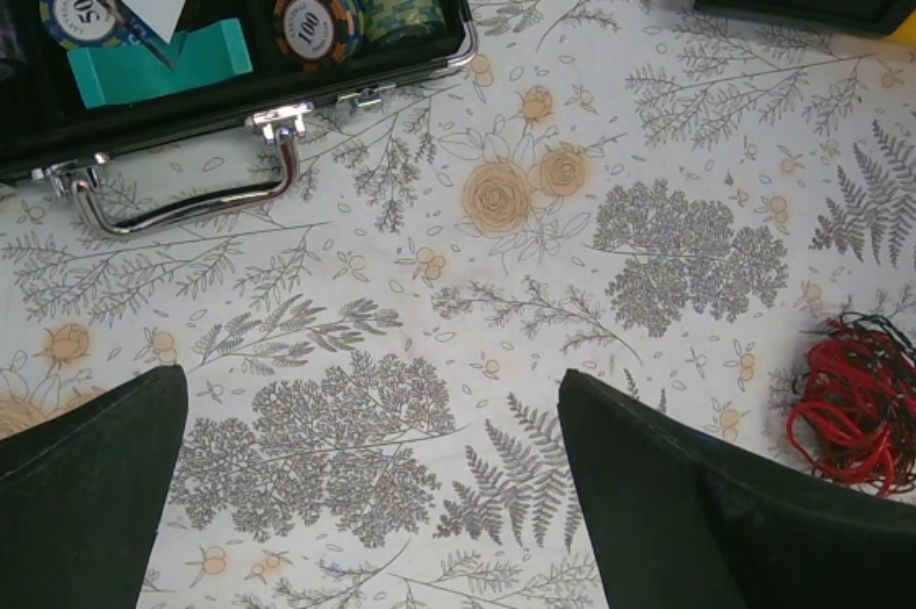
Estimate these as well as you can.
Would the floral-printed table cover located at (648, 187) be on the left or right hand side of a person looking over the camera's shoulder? right
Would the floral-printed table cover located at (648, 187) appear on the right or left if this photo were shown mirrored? left
